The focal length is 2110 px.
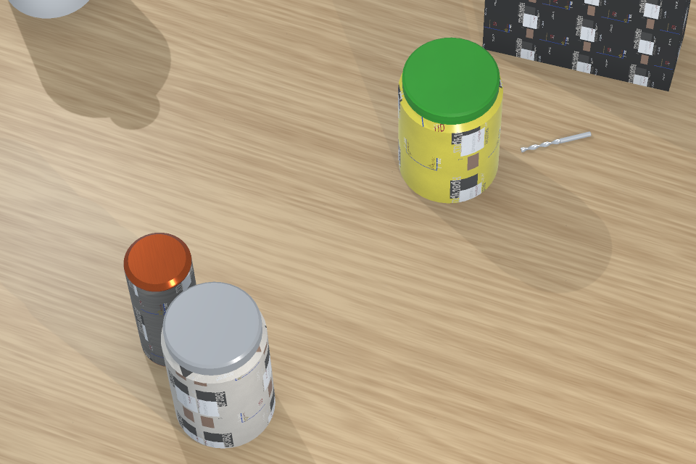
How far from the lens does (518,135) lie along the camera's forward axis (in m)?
1.846

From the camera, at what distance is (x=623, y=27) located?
1808 mm

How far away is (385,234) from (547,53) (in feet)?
0.752

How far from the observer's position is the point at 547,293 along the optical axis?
176.3cm

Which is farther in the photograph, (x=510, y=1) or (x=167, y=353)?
(x=510, y=1)

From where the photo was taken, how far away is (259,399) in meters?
1.650

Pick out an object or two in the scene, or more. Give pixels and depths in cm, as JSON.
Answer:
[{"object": "can", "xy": [156, 284], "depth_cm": 162.3}]

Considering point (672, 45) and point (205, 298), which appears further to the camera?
point (672, 45)

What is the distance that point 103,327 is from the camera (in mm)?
1757

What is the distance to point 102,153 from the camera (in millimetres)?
1848

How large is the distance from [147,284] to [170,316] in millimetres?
38

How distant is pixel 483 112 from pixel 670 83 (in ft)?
0.788

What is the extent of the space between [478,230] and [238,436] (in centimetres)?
28.4

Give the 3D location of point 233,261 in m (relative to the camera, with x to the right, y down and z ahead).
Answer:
(-0.097, 0.025, 1.787)

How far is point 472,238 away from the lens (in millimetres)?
1793

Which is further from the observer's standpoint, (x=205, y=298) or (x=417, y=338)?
(x=417, y=338)

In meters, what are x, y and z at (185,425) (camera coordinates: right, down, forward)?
(-0.129, 0.154, 1.682)

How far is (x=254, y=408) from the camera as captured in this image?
1.653 metres
